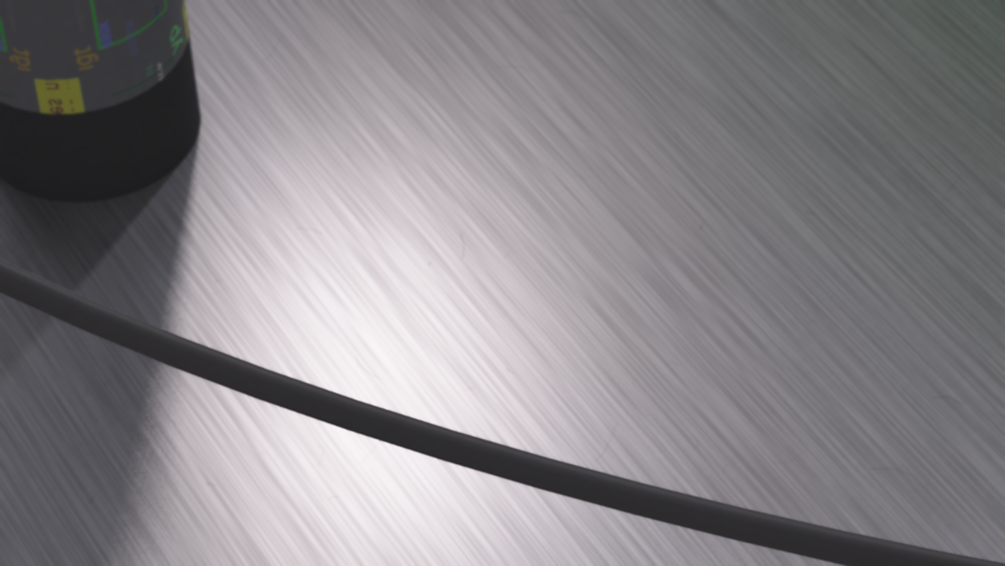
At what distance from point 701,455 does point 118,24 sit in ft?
0.76

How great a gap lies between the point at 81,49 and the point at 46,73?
15mm

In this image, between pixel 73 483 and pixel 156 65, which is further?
pixel 156 65

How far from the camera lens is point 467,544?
880 millimetres

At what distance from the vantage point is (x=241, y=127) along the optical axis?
101.5 cm

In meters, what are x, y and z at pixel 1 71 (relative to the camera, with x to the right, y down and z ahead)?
(-0.162, -0.069, 0.956)

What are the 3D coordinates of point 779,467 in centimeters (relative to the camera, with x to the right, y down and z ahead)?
(8.4, 5.6, 89.7)

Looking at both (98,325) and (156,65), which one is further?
(156,65)

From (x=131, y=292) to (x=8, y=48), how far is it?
0.289ft

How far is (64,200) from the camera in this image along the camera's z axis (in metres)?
0.99

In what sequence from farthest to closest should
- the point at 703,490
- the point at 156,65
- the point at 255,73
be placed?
the point at 255,73 > the point at 156,65 > the point at 703,490

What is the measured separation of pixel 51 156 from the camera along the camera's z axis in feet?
3.21

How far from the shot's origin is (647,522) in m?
0.88

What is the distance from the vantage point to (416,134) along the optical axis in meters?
1.01

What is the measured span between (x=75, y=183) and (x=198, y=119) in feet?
0.17

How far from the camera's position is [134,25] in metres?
0.95

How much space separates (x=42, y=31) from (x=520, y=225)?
0.552 ft

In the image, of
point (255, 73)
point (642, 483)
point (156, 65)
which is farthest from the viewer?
point (255, 73)

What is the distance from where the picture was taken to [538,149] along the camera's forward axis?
39.44 inches

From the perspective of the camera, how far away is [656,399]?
0.92 metres

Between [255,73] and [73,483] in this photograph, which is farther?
[255,73]

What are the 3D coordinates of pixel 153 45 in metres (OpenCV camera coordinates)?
(-0.114, -0.077, 0.961)
